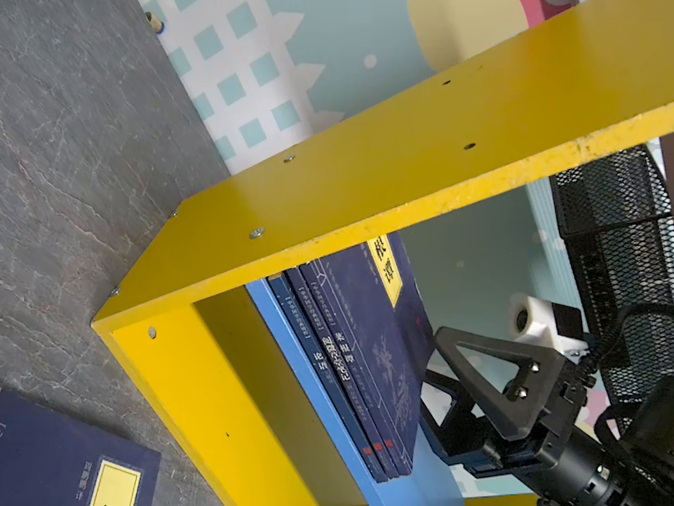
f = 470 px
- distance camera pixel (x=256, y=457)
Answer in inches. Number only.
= 18
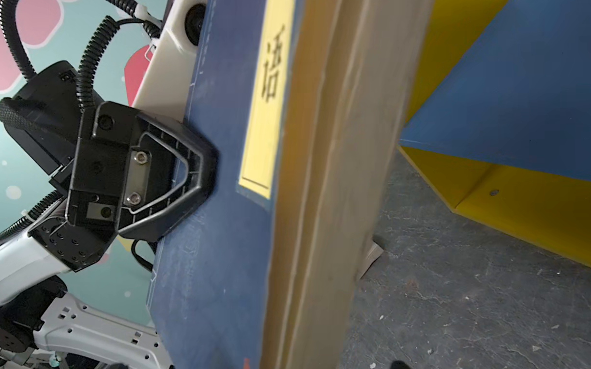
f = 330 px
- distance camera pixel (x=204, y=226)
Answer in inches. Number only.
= 5
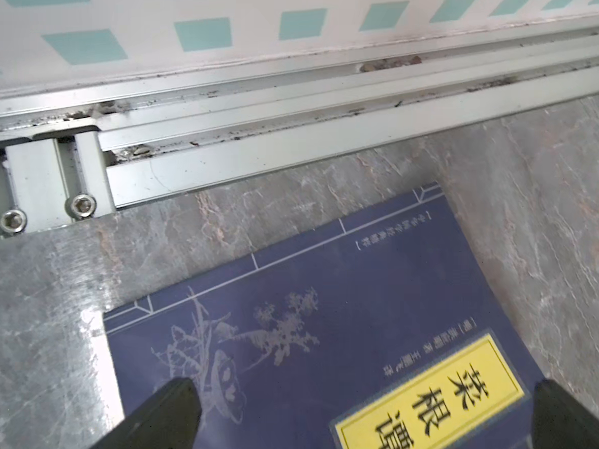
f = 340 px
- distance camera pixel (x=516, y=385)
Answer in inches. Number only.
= 6
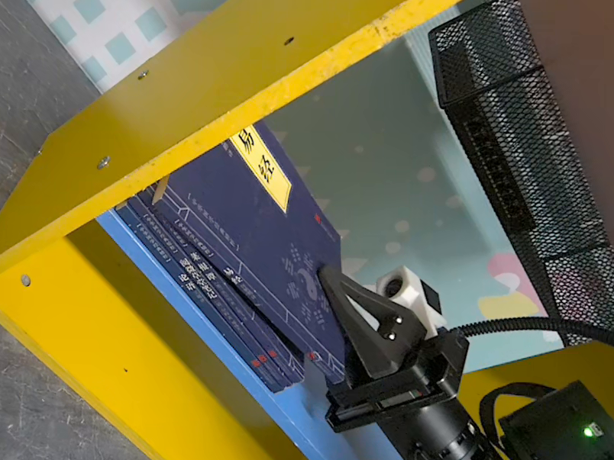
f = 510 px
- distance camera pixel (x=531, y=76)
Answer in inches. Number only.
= 19
